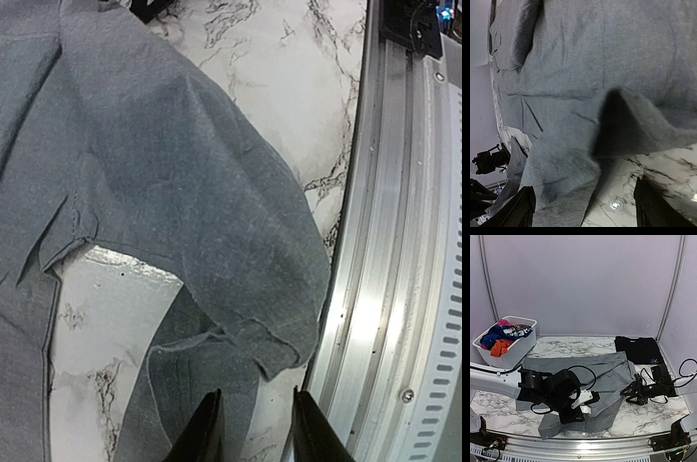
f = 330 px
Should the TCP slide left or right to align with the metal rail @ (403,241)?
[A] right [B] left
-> [A]
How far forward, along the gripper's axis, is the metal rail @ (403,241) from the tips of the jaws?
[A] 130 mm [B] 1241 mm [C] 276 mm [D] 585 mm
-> [A]
